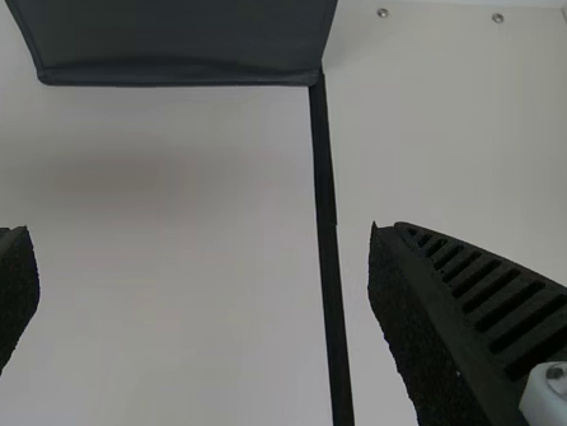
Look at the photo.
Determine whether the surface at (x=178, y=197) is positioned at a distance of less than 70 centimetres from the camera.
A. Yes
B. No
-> A. Yes
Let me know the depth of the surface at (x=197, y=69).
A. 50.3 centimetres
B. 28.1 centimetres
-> A. 50.3 centimetres
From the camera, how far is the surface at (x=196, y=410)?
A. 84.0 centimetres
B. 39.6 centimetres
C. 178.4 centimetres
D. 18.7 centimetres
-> B. 39.6 centimetres
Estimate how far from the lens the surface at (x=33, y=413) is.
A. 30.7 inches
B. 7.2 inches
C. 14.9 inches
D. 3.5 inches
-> C. 14.9 inches
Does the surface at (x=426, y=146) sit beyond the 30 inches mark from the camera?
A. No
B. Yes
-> A. No
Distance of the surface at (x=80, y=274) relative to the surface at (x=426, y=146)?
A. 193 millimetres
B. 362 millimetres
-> B. 362 millimetres
